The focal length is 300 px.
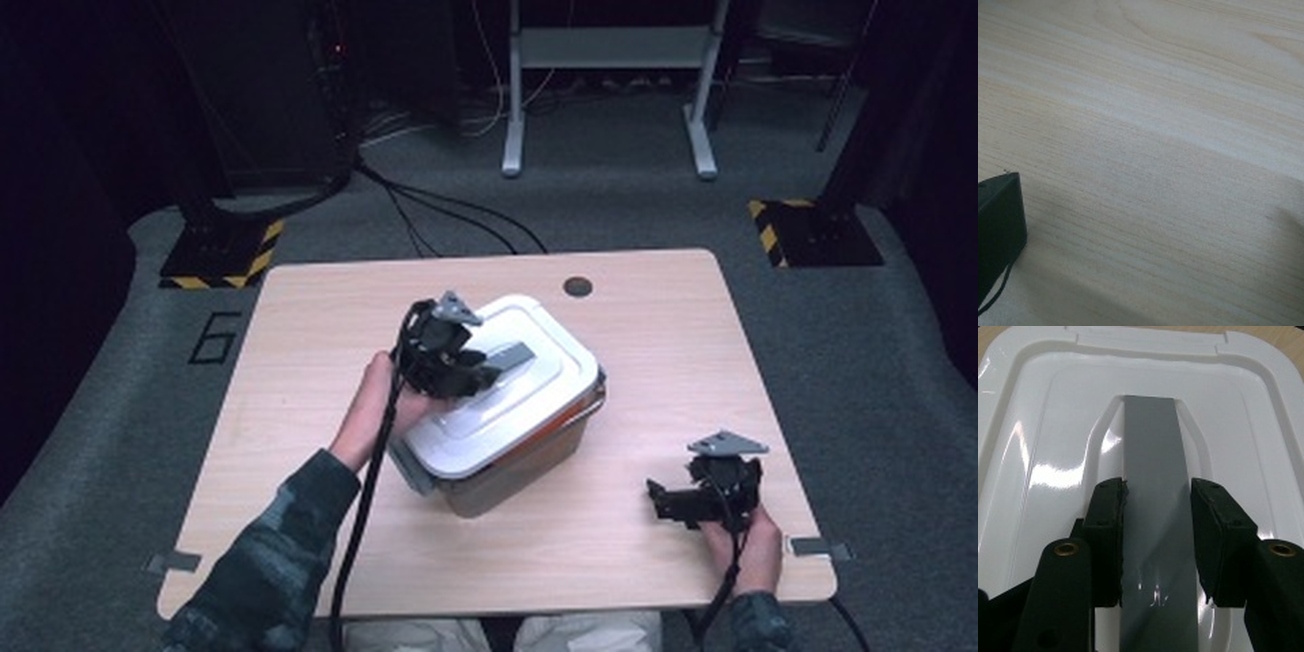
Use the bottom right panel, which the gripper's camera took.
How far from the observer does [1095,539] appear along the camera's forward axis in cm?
7.2

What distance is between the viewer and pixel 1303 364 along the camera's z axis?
1.252 ft

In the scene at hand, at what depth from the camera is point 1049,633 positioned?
0.151ft

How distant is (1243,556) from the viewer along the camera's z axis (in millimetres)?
73

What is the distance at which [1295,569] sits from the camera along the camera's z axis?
62 mm
